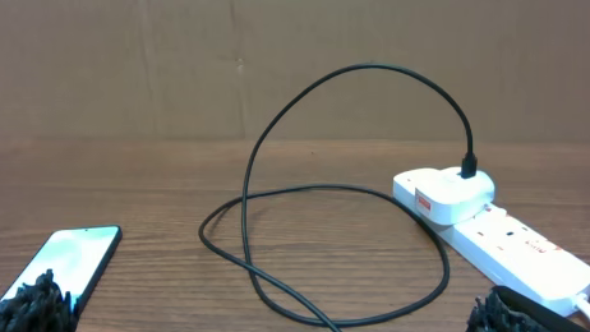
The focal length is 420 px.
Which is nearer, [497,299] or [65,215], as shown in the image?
[497,299]

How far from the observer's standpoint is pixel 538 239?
1.182 ft

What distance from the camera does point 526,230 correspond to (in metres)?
0.372

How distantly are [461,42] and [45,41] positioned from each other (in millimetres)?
620

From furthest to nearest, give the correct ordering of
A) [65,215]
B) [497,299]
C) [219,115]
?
[219,115] → [65,215] → [497,299]

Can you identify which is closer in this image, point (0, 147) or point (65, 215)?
point (65, 215)

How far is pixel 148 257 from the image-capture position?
1.327ft

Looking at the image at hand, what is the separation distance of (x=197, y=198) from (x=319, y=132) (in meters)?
0.223

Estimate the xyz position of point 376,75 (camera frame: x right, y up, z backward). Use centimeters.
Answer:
(11.4, 12.7, -58.4)

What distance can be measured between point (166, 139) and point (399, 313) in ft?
1.560

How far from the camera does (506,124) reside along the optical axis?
58.7cm

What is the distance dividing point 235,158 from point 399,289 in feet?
1.035

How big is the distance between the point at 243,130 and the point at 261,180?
0.472ft

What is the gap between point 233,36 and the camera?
58.8 centimetres

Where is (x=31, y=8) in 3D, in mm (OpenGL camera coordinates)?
(-404, 241, -610)

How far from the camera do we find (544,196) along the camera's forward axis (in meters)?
0.464

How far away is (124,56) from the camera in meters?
0.624

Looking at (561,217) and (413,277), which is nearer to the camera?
(413,277)

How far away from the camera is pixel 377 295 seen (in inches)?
13.60

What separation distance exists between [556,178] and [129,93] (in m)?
0.606

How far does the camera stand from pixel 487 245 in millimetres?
355

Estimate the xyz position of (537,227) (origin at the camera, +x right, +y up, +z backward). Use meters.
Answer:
(0.237, -0.061, -0.413)

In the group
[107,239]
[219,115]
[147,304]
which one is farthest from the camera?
[219,115]
